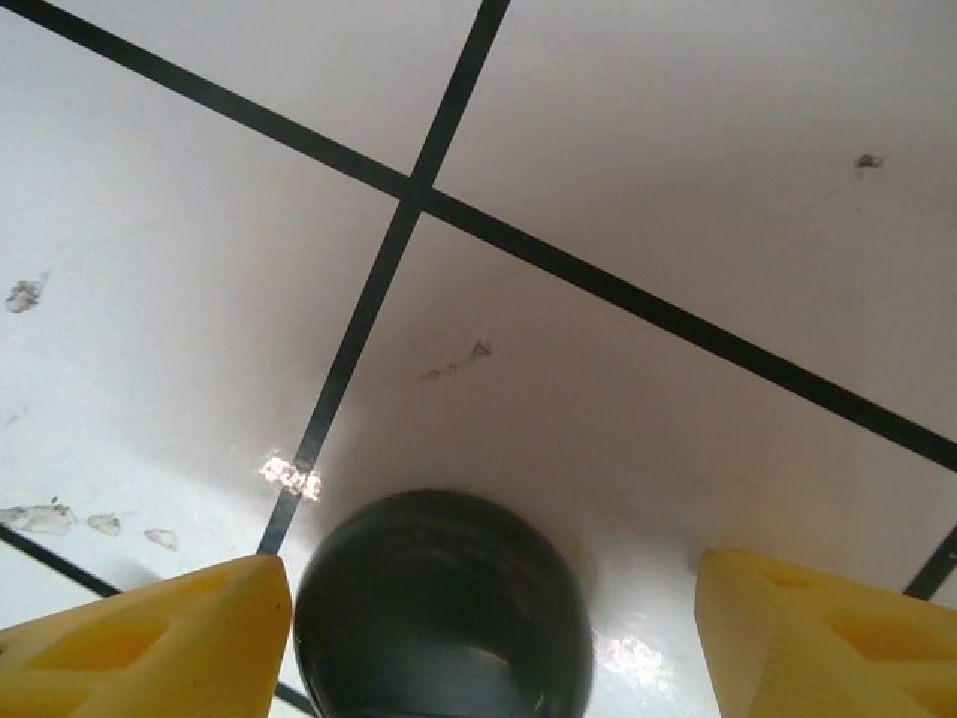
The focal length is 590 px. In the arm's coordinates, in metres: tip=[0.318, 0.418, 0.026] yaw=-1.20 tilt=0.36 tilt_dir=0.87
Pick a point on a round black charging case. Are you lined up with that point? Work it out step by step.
Round black charging case: pixel (441, 600)
Spot straight below the gripper: (491, 583)
Error right in the picture ≈ -0.006 m
Error up in the picture ≈ 0.001 m
Picture right, in the arm's axes = (cos(yaw), sin(yaw)) = (cos(-1.20), sin(-1.20)) = (0.362, -0.932)
Picture up, in the arm's axes = (-sin(yaw), cos(yaw)) = (0.932, 0.362)
Move = error right * picture right + error up * picture up = -0.006 * (0.362, -0.932) + 0.001 * (0.932, 0.362) = (-0.001, 0.006) m
Target = tip + move = (0.318, 0.418) + (-0.001, 0.006) = (0.317, 0.424) m
Length of the move = sqrt((-0.001)^2 + 0.006^2) = 0.006 m
Lined up (within 0.02 m)? 0.006 < 0.02, so yes
